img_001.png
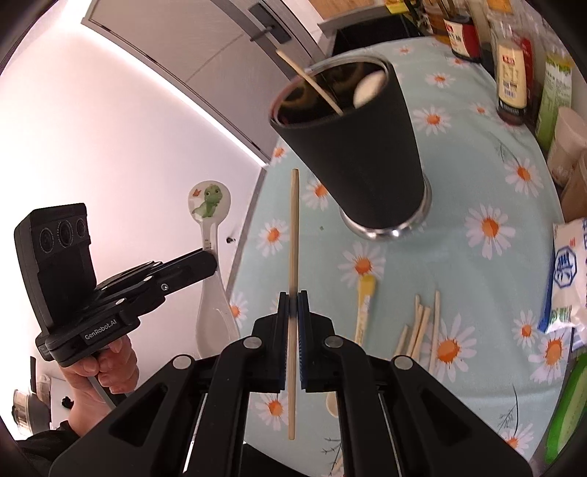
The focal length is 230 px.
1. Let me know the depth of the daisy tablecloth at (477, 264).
16.7 cm.
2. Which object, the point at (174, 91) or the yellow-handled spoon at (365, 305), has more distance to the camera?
The point at (174, 91) is the farther one.
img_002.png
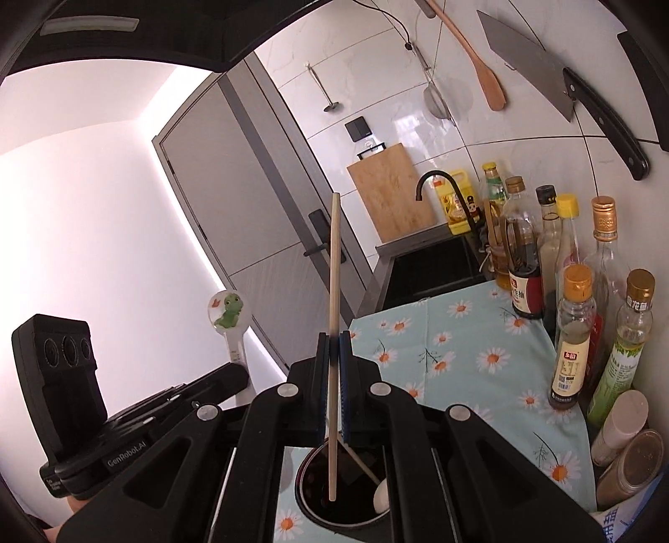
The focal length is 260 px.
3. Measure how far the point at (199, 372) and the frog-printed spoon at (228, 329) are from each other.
About 143.6 cm apart.
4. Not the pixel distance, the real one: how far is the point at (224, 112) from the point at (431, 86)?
101.0 cm or so.
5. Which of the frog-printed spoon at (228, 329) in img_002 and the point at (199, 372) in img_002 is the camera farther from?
Probably the point at (199, 372) in img_002.
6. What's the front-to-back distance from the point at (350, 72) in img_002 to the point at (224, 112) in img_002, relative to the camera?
The gap is 24.3 cm.
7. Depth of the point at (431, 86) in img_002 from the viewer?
About 65.4 cm from the camera.
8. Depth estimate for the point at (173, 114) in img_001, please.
119.0 cm, roughly.
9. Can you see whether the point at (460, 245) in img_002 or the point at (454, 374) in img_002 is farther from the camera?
The more distant is the point at (460, 245) in img_002.
